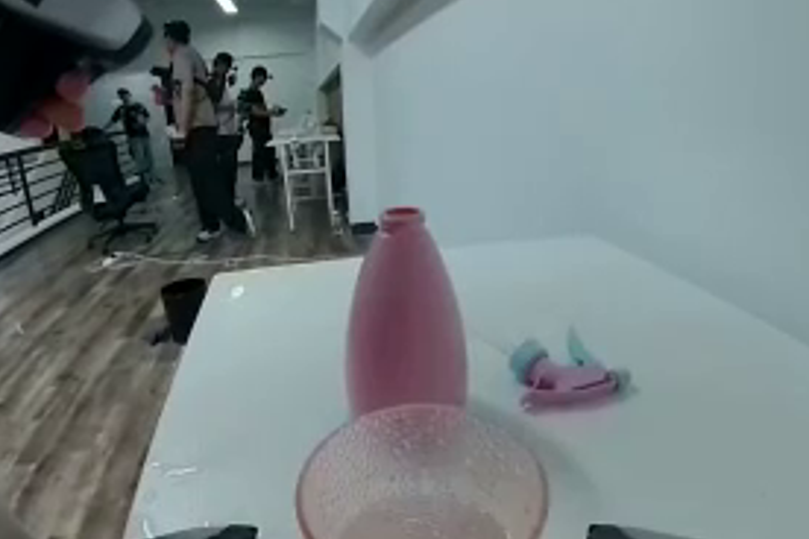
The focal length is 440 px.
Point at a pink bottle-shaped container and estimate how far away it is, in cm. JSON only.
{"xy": [405, 320], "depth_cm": 25.3}
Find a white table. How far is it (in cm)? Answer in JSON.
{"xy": [769, 426], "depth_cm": 27.9}
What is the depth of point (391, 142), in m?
2.497
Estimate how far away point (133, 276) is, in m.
2.740
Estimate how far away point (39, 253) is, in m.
3.393
